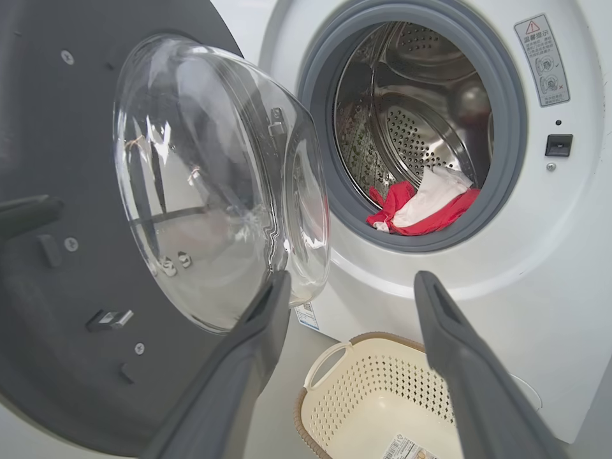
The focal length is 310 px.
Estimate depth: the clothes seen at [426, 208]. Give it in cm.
~46.3 cm.
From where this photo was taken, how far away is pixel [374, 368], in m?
~0.546 m.
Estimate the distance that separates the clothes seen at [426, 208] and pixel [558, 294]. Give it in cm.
~20.6 cm.
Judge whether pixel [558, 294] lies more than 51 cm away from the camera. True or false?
False.
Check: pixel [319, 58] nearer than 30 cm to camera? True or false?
False.
